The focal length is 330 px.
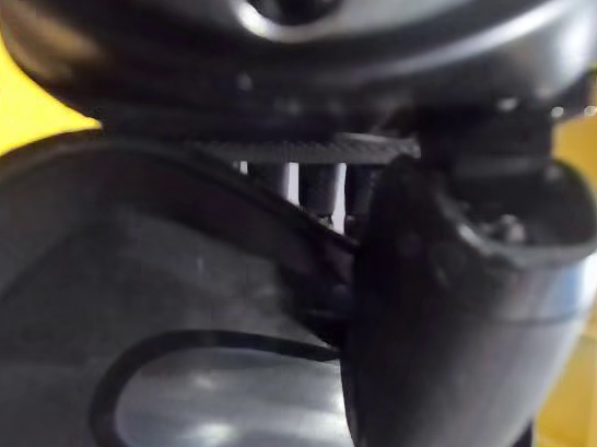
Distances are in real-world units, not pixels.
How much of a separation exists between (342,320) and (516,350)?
0.036m

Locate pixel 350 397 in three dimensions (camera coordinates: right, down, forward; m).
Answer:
(0.011, 0.037, 0.069)

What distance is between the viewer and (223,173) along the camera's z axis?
0.223 ft

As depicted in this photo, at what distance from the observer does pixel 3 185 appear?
5.7 cm

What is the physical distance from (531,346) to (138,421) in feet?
0.258

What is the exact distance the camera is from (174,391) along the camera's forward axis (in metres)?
0.073

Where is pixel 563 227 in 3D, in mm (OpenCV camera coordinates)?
(35, 1, 44)

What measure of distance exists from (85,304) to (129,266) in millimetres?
11

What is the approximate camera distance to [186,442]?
7.6cm

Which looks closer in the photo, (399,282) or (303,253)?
(399,282)

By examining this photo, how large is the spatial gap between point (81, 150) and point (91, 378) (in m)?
0.047

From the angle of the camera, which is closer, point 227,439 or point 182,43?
point 182,43

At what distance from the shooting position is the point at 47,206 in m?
0.061

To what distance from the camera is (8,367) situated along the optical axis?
6.2 centimetres

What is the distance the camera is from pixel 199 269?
0.070 metres

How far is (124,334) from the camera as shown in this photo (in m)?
0.069

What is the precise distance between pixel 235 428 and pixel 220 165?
2.47 inches

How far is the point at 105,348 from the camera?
2.68 inches

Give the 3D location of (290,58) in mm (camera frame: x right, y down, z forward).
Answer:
(-1, -23, 45)

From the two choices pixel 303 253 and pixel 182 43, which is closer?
pixel 182 43

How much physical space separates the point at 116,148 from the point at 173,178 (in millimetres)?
11
